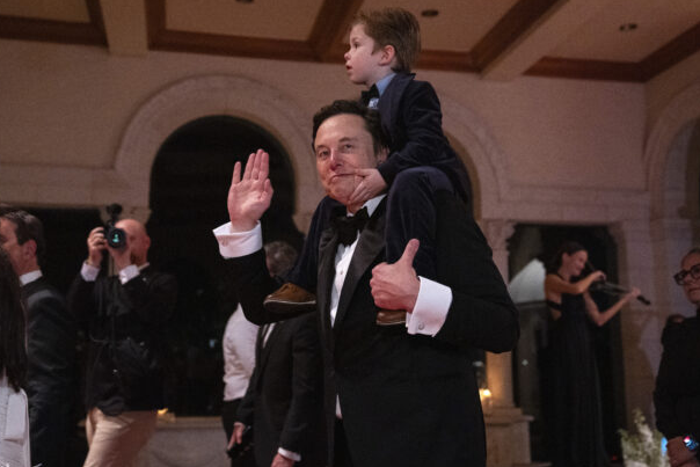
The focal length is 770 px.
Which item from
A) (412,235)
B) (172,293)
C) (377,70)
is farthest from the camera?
(172,293)

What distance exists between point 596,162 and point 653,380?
93.4 inches

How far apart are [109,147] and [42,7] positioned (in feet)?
4.52

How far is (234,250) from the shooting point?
1666 millimetres

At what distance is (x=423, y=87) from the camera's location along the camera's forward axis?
6.71 feet

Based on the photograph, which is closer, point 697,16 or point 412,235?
point 412,235

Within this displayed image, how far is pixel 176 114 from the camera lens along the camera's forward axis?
297 inches

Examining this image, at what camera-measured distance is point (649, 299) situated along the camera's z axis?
826 centimetres

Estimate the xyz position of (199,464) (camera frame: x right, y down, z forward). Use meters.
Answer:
(-1.40, 2.16, 7.13)

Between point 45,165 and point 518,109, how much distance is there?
4845 mm

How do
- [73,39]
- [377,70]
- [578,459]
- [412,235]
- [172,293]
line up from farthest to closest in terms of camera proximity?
[73,39], [578,459], [172,293], [377,70], [412,235]

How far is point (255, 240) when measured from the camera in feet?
5.47

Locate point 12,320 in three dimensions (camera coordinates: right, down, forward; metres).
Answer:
(-0.89, 0.23, 2.00)

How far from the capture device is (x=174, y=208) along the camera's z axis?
25.6ft

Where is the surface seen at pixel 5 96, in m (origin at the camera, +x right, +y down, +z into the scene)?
(-3.24, -1.29, 7.18)

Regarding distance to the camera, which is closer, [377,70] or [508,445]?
[377,70]

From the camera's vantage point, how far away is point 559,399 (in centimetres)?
593

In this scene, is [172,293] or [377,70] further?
[172,293]

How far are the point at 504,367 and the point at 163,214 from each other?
382 cm

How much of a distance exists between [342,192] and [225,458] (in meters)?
6.12

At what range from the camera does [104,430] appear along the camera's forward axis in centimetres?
347

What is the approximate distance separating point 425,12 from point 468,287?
5954 mm

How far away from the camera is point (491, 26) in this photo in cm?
738
